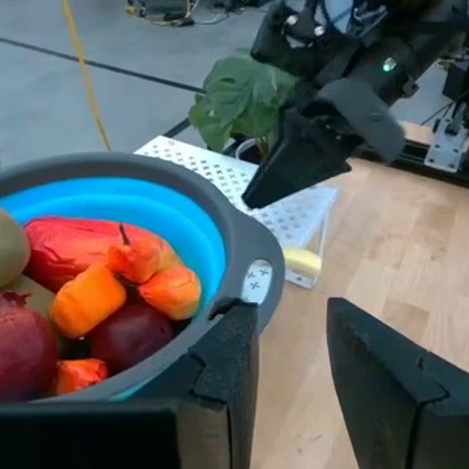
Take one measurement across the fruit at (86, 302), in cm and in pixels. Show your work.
True size ~ 2.8 cm
Opposite edges: (69, 280), (101, 321)
Size in pixels = sqrt((101 - 69)**2 + (321 - 280)**2) = 52 px
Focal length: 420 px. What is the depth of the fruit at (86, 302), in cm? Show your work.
Distance = focal length * true size / size in pixels = 420 * 2.8 / 52 = 22.6 cm
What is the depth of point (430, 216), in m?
0.614
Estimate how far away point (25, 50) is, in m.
3.493
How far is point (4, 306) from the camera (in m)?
0.207
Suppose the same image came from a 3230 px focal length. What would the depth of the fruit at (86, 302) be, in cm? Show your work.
Distance = focal length * true size / size in pixels = 3230 * 2.8 / 52 = 173.9 cm
